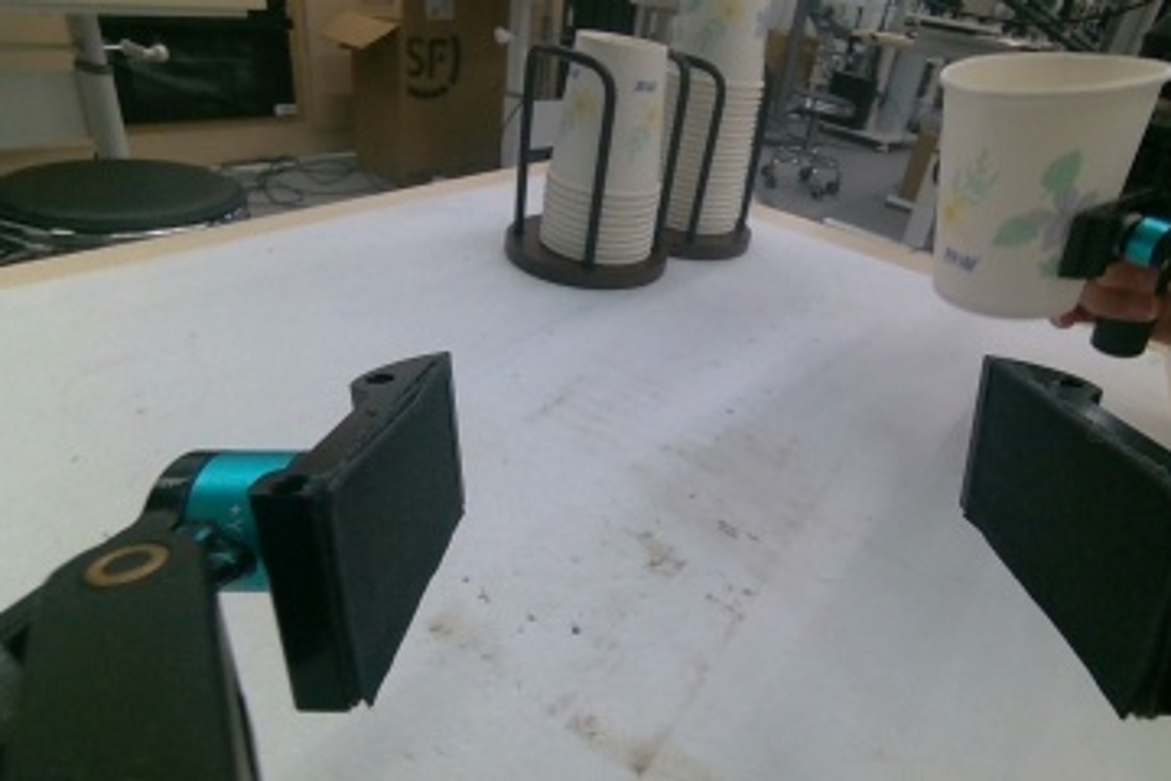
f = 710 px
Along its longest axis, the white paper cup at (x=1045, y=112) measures 9.5 cm.
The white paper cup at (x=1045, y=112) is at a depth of 21.2 cm.
